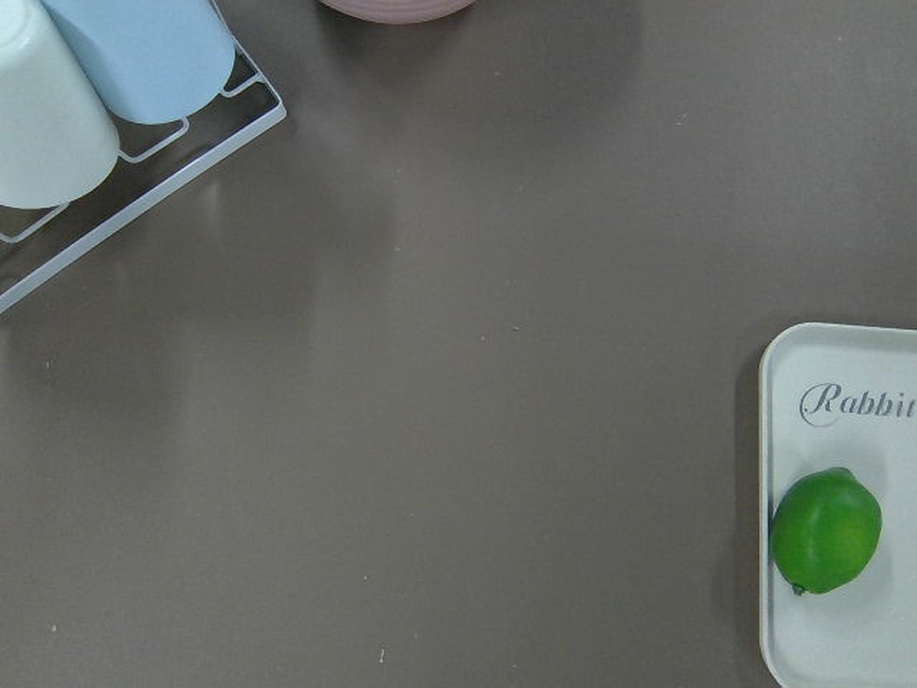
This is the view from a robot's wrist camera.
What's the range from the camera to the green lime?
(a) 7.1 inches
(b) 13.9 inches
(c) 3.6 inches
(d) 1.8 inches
(b)
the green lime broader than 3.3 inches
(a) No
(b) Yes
(a)
